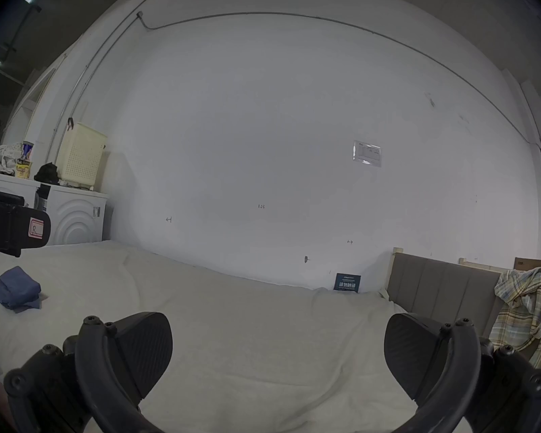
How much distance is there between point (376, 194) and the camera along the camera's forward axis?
1184 millimetres

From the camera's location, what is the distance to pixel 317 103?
1244 millimetres

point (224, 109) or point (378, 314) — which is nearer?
point (378, 314)

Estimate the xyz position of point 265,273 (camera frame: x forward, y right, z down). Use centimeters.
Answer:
(118.7, -3.6, 36.3)

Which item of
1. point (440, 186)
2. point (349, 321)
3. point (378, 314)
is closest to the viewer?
point (349, 321)

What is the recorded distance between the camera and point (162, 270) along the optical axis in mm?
870

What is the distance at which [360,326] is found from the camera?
24.19 inches

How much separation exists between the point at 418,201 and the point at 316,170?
0.826m

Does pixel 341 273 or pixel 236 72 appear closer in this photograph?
pixel 341 273

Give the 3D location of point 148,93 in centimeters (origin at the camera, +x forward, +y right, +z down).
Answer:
(135.8, -118.1, -118.3)

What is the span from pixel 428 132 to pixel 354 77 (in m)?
0.799

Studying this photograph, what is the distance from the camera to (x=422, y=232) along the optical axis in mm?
1142

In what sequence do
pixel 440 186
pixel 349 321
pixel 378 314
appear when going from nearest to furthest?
pixel 349 321 < pixel 378 314 < pixel 440 186

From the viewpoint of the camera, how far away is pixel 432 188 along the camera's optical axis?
1.155 meters

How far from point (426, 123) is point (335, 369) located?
6.218 ft

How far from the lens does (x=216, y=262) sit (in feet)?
3.967

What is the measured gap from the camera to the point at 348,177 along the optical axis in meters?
1.202

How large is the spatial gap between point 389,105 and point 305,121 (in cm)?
77.4

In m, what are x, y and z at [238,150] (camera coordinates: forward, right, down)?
(1.254, -0.220, -0.447)

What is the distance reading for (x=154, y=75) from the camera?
137.0 cm

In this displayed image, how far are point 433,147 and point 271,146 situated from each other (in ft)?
4.510

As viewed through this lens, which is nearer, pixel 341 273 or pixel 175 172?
pixel 341 273

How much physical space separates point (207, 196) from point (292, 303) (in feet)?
2.819
